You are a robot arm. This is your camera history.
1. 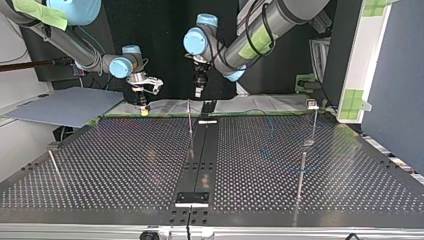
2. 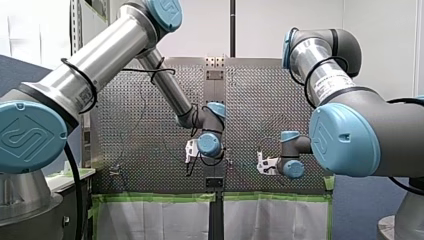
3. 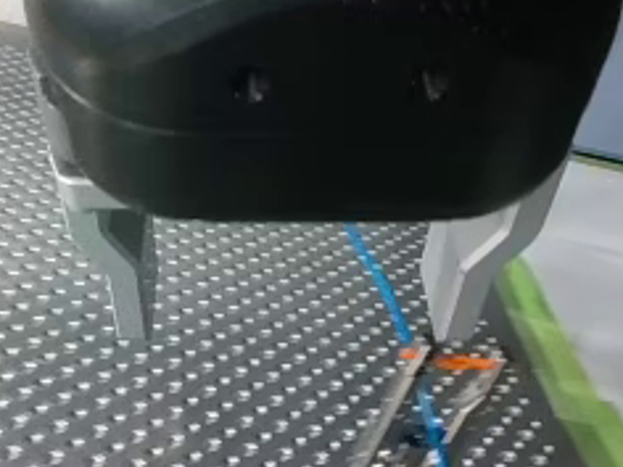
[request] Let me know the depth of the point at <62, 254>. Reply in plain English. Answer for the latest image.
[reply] The range from the camera to the point at <62, 254> is 512 mm.
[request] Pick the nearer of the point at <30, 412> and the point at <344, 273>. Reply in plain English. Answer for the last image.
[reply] Between the point at <30, 412> and the point at <344, 273>, the one closer to the camera is the point at <30, 412>.
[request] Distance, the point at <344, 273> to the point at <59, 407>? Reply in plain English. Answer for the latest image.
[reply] As the crow flies, the point at <344, 273> to the point at <59, 407> is 256 mm.
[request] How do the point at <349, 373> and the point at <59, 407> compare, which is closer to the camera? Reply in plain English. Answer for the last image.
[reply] Weighing the point at <349, 373> against the point at <59, 407> for camera distance, the nearer is the point at <59, 407>.
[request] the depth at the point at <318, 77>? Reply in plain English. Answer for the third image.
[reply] The point at <318, 77> has a depth from the camera of 81 mm.
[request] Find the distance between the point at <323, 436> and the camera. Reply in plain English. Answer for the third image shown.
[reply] The camera is separated from the point at <323, 436> by 444 mm.
